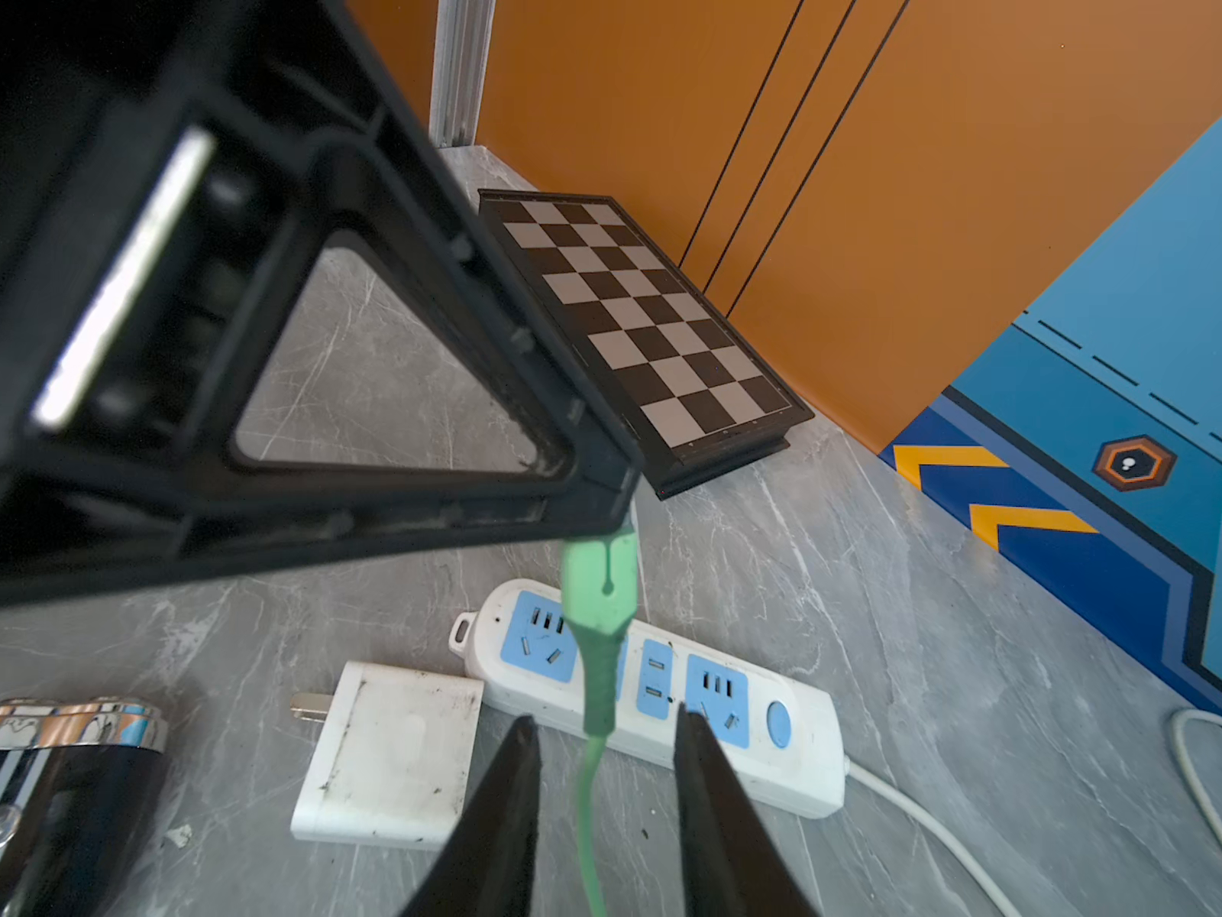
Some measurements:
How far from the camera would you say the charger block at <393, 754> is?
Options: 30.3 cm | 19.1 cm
19.1 cm
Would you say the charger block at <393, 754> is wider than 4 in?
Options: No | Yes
No
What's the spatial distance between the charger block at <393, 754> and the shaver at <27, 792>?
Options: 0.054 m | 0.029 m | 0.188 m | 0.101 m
0.101 m
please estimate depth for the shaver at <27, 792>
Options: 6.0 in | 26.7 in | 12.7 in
6.0 in
